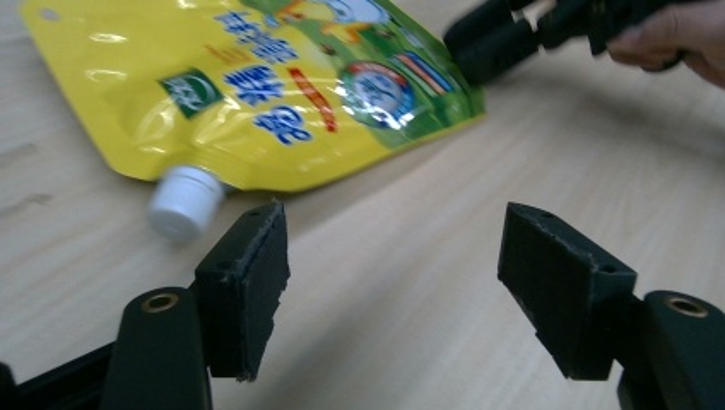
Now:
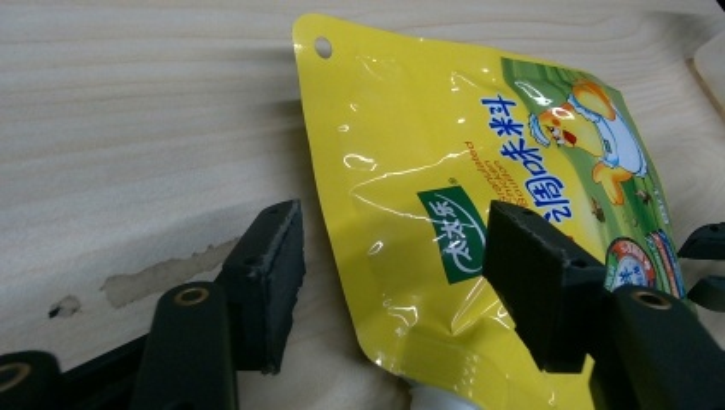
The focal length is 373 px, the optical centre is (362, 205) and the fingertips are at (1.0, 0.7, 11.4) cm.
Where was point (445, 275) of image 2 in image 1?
[180, 116]
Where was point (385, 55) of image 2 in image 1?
[110, 9]
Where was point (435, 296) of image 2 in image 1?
[175, 131]
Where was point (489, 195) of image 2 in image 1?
[220, 66]
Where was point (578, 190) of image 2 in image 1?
[305, 42]
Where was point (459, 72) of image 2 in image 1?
[190, 8]
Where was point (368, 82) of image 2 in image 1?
[100, 27]
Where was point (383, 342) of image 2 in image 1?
[134, 163]
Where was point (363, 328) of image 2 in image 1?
[114, 157]
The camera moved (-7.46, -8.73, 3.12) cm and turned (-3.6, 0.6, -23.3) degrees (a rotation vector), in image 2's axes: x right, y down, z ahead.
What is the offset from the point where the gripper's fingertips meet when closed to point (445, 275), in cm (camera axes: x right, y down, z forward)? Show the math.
In image 1: (180, 116)
Lens distortion: small
With the camera's turn undone = (180, 116) rotated by (3.6, -0.6, 23.3) degrees = (227, 23)
Parallax in y = 23 - 275 = -252 px
Pixels from centre = 23 - 205 = -182 px
Depth = (focal length · move down - pixels from centre · move ahead) / parallax = (373 · (-8.73) - (-182) · 3.12) / (-252) = (-3256.29 - (-567.84)) / (-252) = -2688.45 / (-252) = 10.7 cm
Right of the camera = (x - centre x) · depth / focal length = (445 - 362) · 10.7 / 373 = 2.4 cm
Down from the camera = (y - centre y) · depth / focal length = (275 - 205) · 10.7 / 373 = 2.0 cm
Offset = (right, down, depth) - fingertips = (2.4, 2.0, 10.7) - (1.0, 0.7, 11.4) = (1.4, 1.3, -0.7) cm
Between the fingers? maybe
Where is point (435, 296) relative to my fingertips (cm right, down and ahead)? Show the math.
In image 1: (175, 131)
Lens distortion: small
With the camera's turn undone = (175, 131) rotated by (3.6, -0.6, 23.3) degrees = (217, 36)
Parallax in y = 36 - 296 = -260 px
Pixels from centre = 36 - 205 = -169 px
Depth = (focal length · move down - pixels from centre · move ahead) / parallax = (373 · (-8.73) - (-169) · 3.12) / (-260) = (-3256.29 - (-527.28)) / (-260) = -2729.01 / (-260) = 10.5 cm
Right of the camera = (x - centre x) · depth / focal length = (435 - 362) · 10.5 / 373 = 2.1 cm
Down from the camera = (y - centre y) · depth / focal length = (296 - 205) · 10.5 / 373 = 2.6 cm
Offset = (right, down, depth) - fingertips = (2.1, 2.6, 10.5) - (1.0, 0.7, 11.4) = (1.1, 1.9, -0.9) cm
Between the fingers? maybe
